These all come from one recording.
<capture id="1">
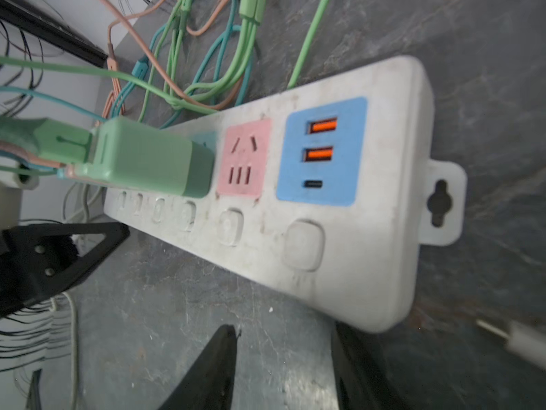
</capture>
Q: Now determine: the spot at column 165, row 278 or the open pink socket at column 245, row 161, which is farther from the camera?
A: the spot at column 165, row 278
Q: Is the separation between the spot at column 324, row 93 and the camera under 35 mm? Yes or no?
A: no
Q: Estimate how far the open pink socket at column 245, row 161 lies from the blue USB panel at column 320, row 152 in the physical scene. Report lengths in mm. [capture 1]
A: 40 mm
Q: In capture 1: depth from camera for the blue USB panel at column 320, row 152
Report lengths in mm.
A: 82 mm
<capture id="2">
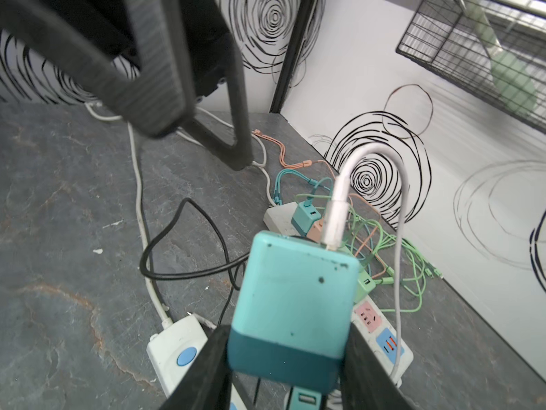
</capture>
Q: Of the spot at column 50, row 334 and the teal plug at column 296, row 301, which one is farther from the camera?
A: the spot at column 50, row 334
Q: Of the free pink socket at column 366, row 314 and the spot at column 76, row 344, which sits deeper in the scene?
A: the free pink socket at column 366, row 314
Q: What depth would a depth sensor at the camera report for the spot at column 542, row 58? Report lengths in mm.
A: 346 mm
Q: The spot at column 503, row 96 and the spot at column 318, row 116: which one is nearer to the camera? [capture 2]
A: the spot at column 503, row 96
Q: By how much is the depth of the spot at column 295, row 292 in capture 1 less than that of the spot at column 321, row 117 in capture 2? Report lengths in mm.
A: 665 mm
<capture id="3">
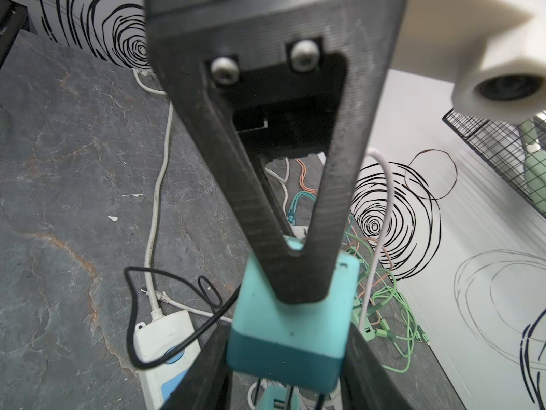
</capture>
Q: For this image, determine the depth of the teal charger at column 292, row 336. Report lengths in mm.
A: 75 mm
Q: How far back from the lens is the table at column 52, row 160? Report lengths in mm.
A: 307 mm
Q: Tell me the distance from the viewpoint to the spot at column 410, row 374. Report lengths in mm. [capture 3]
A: 414 mm
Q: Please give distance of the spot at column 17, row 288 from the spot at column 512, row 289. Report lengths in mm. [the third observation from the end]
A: 331 mm
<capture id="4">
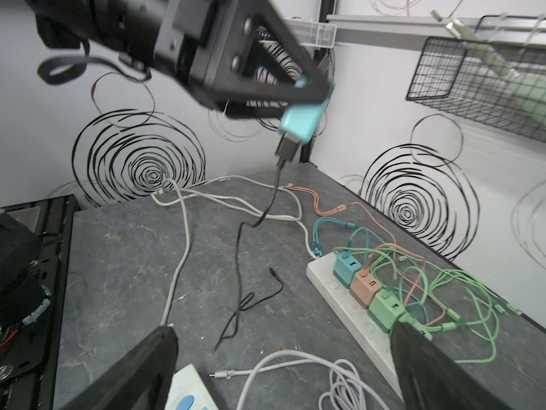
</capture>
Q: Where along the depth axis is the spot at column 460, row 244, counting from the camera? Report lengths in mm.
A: 530 mm
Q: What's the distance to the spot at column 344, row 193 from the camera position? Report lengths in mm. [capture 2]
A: 91 mm
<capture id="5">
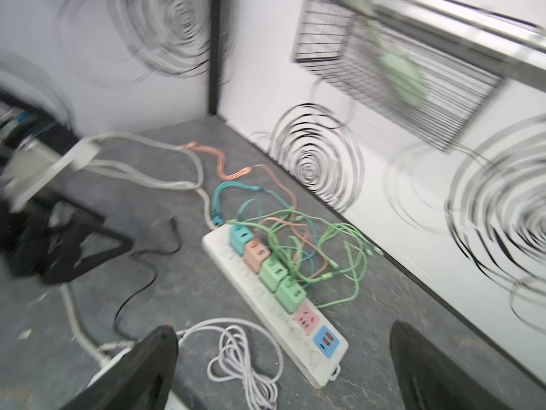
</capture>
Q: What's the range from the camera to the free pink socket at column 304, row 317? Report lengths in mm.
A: 382 mm
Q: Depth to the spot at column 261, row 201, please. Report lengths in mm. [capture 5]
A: 581 mm
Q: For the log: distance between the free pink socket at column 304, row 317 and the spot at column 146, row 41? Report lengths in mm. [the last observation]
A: 718 mm
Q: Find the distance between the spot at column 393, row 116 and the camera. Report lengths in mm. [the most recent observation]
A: 474 mm
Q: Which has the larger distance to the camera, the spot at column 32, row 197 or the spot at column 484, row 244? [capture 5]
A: the spot at column 484, row 244
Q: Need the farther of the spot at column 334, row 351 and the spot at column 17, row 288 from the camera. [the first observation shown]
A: the spot at column 17, row 288
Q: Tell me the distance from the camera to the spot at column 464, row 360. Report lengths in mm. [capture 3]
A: 477 mm
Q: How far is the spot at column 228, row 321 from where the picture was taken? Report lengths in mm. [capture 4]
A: 378 mm
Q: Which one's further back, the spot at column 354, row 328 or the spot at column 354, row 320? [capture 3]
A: the spot at column 354, row 320
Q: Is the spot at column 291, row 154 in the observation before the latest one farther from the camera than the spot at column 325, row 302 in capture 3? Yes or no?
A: yes
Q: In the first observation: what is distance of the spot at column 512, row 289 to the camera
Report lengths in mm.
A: 65 mm
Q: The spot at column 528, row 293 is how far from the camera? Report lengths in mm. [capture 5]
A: 415 mm
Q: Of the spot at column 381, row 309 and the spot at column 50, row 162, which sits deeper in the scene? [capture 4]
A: the spot at column 50, row 162
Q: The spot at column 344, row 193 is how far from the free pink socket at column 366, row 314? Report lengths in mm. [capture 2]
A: 317 mm
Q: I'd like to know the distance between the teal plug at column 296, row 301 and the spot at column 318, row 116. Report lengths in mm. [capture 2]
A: 760 mm
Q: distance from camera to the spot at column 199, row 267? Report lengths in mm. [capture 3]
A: 325 mm
